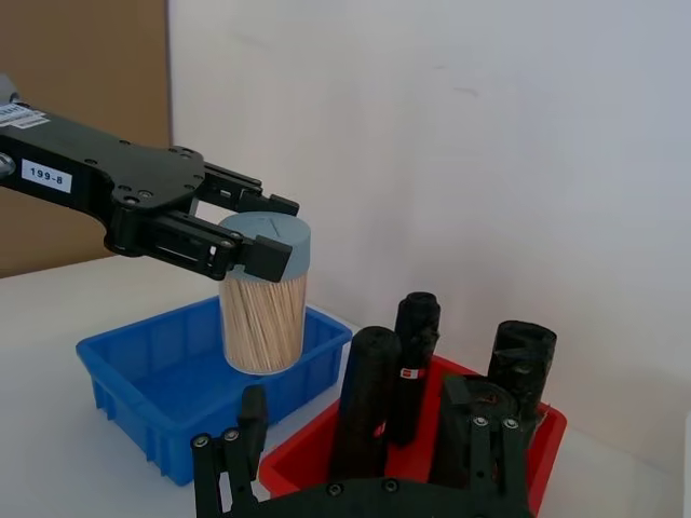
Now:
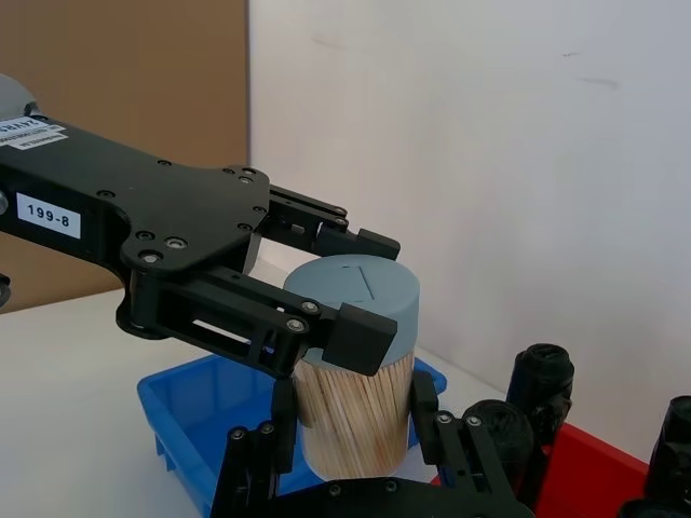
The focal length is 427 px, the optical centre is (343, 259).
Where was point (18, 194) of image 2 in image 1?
[23, 160]
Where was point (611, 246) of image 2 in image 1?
[477, 221]
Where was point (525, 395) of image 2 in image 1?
[405, 331]
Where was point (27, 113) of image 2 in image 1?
[11, 101]
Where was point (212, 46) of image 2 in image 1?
[133, 34]
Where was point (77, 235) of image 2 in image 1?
[67, 190]
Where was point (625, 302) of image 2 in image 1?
[488, 265]
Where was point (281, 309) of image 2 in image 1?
[217, 235]
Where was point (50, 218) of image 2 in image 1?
[47, 178]
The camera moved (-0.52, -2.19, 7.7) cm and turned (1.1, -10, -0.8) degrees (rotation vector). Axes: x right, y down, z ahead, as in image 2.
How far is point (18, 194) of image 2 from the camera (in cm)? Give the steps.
In image 1: (23, 160)
Lens distortion: small
With the camera's turn undone = (23, 160) rotated by (-1.1, 10, 0.8) degrees = (129, 175)
Shift in x = 129 - 18 = 111 px
Pixels from centre = 129 - 343 = -214 px
Depth = (focal length * move right - pixels from centre * move ahead) / shift = (427 * (-0.52) - (-214) * 7.7) / 111 = (-222.04 - (-1647.8)) / 111 = 1425.76 / 111 = 12.8 cm
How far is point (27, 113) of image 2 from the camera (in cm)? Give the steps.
In image 1: (11, 101)
Lens distortion: small
With the camera's turn undone = (11, 101) rotated by (-1.1, 10, 0.8) degrees = (121, 123)
Shift in x = 121 - 27 = 94 px
Pixels from centre = 121 - 343 = -222 px
Depth = (focal length * move right - pixels from centre * move ahead) / shift = (427 * (-0.52) - (-222) * 7.7) / 94 = (-222.04 - (-1709.4)) / 94 = 1487.36 / 94 = 15.8 cm
